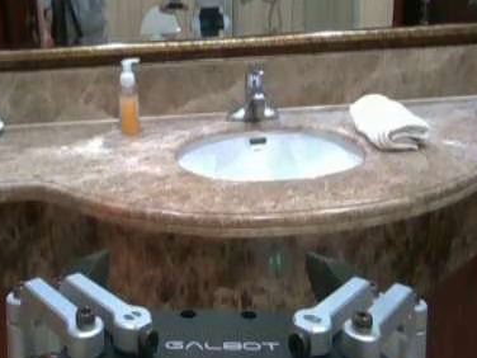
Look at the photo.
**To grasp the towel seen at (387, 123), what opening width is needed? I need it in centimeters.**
8.8 cm.

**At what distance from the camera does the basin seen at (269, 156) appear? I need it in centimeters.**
85.6 cm.

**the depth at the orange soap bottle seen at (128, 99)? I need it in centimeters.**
92.2 cm.

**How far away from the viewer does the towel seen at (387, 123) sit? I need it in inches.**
30.8 in.

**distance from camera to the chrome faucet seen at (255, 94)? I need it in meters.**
0.934 m.

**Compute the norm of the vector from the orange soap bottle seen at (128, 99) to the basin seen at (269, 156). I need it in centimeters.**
32.5 cm.

